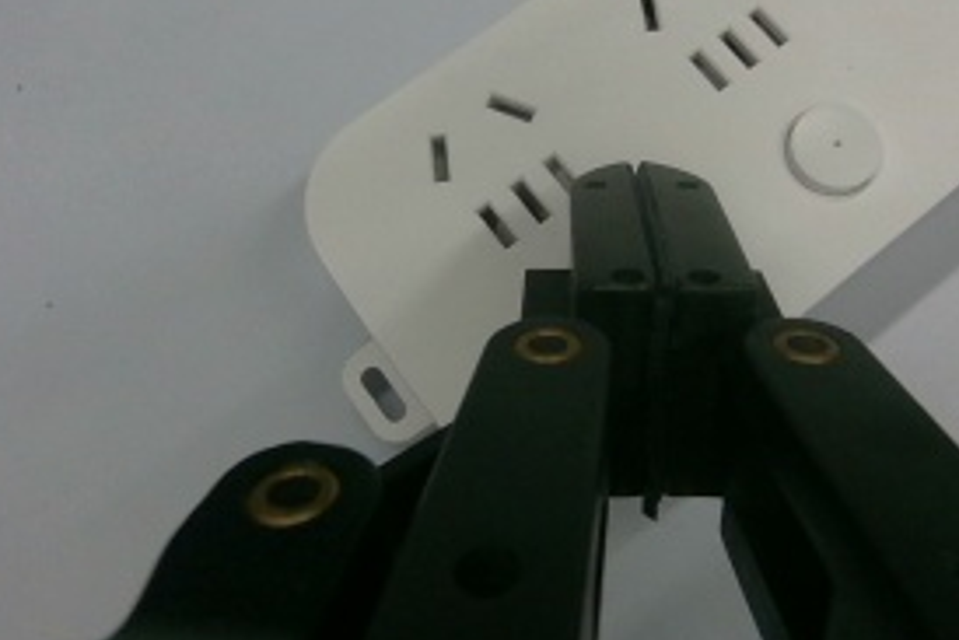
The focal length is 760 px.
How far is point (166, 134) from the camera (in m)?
0.154
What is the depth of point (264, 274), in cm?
14.7
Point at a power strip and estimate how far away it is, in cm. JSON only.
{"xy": [845, 19], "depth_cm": 12.5}
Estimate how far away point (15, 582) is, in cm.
13.4
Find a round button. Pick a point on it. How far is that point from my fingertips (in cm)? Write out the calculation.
Where the fingertips would meet: pixel (614, 229), depth ~ 10.8 cm
Round button: pixel (834, 155), depth ~ 11.8 cm
Forward = object depth - fingertip depth = 11.8 - 10.8 = 1.0 cm
Right of the fingertips ~ 3.5 cm
Down from the fingertips ~ -1.2 cm
Distance = sqrt(forward**2 + right**2 + down**2) = sqrt(1.0**2 + 3.5**2 + (-1.2)**2) = 3.8 cm
